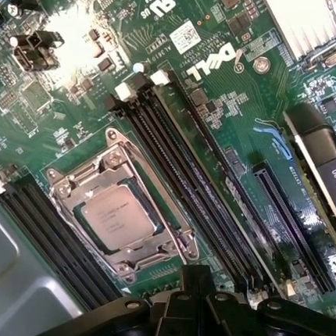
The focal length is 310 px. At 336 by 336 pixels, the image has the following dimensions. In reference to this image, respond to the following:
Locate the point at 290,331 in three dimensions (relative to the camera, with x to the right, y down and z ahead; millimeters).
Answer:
(36, 48, 87)

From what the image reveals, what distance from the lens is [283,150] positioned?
0.499 ft

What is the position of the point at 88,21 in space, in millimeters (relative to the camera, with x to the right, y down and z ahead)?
(-43, -80, 170)

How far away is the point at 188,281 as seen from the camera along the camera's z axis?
0.12 metres

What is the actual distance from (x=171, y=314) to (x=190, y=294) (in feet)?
0.06

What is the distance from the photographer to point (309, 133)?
0.10 metres

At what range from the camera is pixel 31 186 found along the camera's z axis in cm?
21.5

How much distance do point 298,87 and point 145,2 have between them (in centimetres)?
8.9

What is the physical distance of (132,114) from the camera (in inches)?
6.90

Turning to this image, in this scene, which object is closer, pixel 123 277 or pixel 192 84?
pixel 192 84

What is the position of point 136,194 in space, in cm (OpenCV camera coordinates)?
(-2.0, 1.7, 19.4)

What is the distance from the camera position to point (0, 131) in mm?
211

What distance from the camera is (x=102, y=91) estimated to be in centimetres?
18.2

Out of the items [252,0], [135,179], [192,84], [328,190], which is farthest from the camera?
[135,179]

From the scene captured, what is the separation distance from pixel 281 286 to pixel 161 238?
0.261ft

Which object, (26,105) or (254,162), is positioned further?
(26,105)

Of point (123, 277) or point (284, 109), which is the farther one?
point (123, 277)

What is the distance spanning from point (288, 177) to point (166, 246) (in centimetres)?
8.9

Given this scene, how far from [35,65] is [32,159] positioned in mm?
67

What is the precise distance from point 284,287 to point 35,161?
181 millimetres

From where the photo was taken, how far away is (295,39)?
139 millimetres

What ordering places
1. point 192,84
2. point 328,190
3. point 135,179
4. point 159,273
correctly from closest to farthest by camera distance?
1. point 328,190
2. point 192,84
3. point 135,179
4. point 159,273

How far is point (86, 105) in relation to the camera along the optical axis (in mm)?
188
